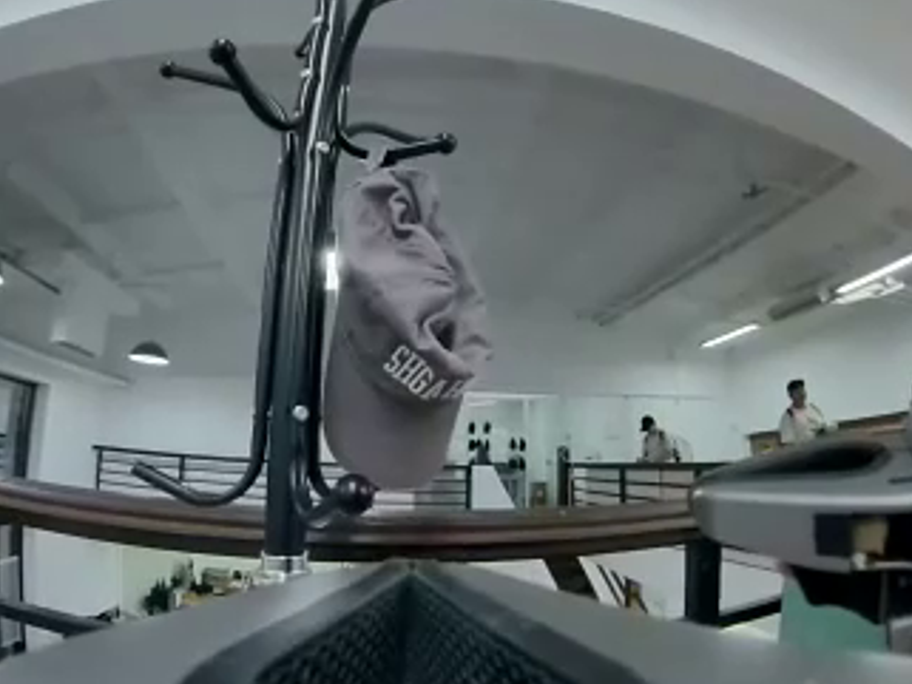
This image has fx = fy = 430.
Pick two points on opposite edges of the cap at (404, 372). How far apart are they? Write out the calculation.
Actual size ≈ 26.2 cm
Endpoints: (392, 490), (426, 171)
Size in the image = sqrt((426 - 392)^2 + (490 - 171)^2) = 321 px
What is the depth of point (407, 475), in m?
0.344
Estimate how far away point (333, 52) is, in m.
0.406
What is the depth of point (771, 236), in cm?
353.3
